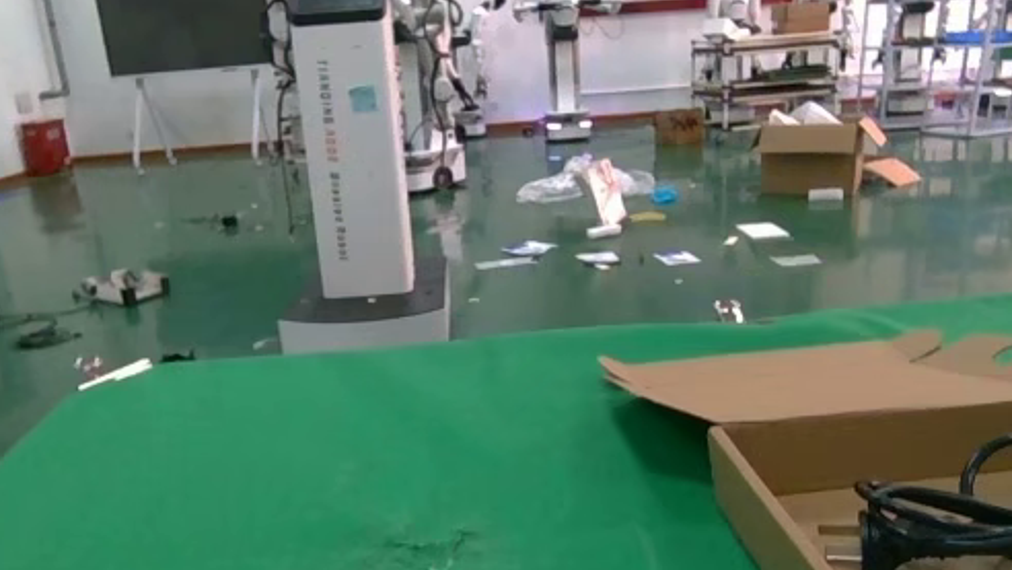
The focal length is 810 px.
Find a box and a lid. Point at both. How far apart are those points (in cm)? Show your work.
Box: at (790, 19), depth ≈ 555.8 cm
Lid: at (910, 371), depth ≈ 59.5 cm
Gap in the image plane ≈ 282.0 cm
Depth gap = 555.8 - 59.5 = 496.3 cm
Straight-line distance = √(gap in the image plane² + depth gap²) = √(282.0² + 496.3²) = 570.8 cm
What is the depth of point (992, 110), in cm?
528.9
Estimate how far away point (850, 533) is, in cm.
45.0
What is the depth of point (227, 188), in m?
5.518
